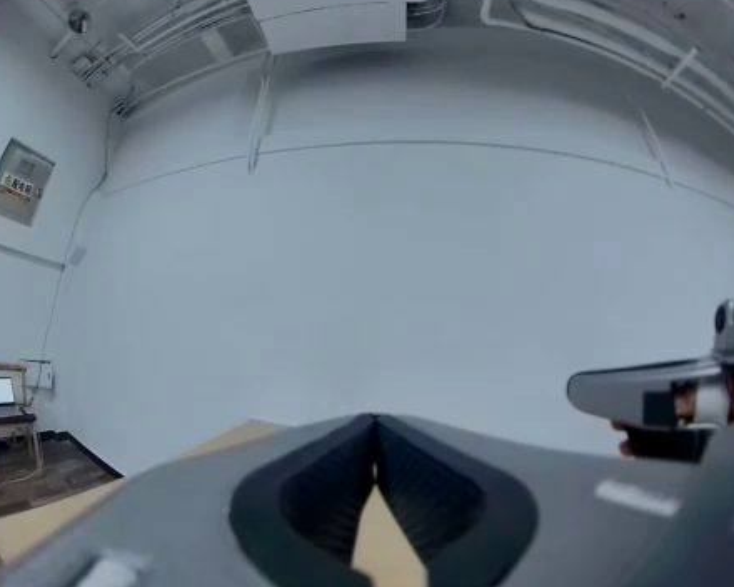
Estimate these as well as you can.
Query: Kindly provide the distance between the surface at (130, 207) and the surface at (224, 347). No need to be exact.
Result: 120 centimetres
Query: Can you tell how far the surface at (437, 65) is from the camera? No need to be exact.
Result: 119 centimetres
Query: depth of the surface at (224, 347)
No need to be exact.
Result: 99 centimetres
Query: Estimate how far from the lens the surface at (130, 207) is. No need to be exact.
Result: 120 centimetres
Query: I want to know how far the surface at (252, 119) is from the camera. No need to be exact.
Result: 121 centimetres
